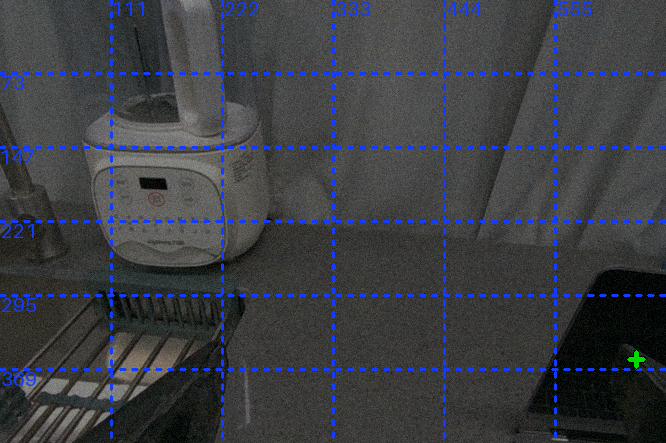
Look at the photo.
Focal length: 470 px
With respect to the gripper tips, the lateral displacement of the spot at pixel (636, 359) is 4.1 centimetres to the right.
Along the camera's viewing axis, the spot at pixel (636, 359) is 9.1 centimetres out.
